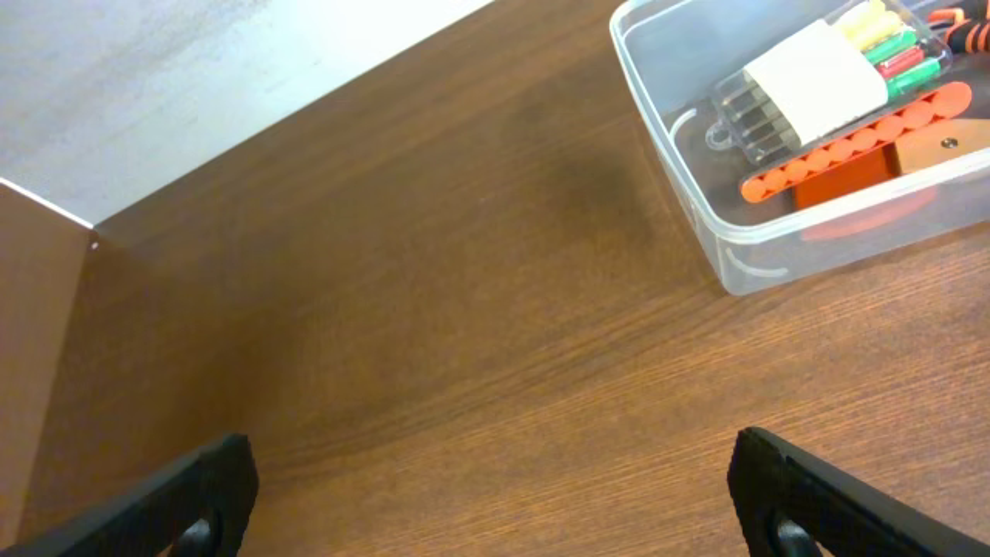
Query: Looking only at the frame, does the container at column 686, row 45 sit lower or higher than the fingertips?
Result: higher
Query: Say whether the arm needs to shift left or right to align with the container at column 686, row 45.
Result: right
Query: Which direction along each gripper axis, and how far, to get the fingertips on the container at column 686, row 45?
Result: 12.8 cm right; 6.6 cm up; 30.3 cm forward
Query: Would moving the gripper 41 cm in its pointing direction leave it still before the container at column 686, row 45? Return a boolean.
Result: false
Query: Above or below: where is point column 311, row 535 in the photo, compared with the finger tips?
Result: below
